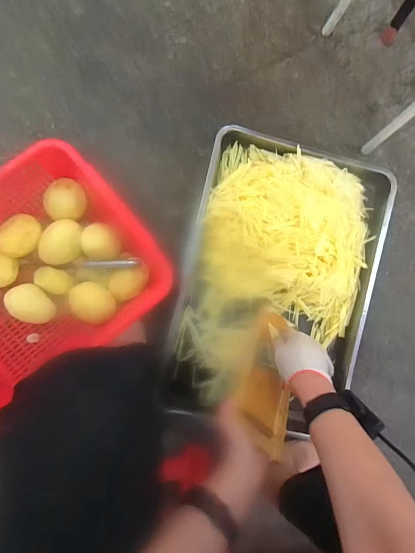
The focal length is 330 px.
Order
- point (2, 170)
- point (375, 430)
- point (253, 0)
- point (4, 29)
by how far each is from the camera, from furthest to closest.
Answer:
point (253, 0), point (4, 29), point (2, 170), point (375, 430)

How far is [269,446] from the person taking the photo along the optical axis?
46.9 centimetres

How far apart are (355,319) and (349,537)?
0.418 m

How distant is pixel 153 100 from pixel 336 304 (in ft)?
1.815

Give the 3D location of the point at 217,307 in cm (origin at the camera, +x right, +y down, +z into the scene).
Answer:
(2.1, 6.3, 66.1)

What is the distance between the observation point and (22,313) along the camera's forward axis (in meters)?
0.585

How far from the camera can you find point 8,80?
2.010 feet

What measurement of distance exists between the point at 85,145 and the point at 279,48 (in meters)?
0.454

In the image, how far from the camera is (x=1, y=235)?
0.565m

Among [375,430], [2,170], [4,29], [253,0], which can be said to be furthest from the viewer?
[253,0]

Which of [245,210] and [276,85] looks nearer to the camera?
[245,210]

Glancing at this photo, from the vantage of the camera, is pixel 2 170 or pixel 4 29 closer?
pixel 2 170

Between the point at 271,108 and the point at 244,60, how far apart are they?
0.111 metres

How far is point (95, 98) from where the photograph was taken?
0.638 meters

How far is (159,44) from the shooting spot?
667 millimetres

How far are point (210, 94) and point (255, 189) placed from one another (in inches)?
9.09

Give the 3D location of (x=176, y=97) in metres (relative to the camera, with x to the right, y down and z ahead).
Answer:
(-0.064, -0.365, 0.672)

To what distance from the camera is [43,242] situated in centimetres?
58.7

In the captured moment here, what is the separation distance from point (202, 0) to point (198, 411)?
82.8 cm

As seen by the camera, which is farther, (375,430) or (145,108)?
(145,108)

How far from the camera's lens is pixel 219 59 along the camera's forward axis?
0.682 m

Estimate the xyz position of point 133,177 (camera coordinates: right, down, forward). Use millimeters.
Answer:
(-145, -193, 647)

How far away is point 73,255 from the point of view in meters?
0.611
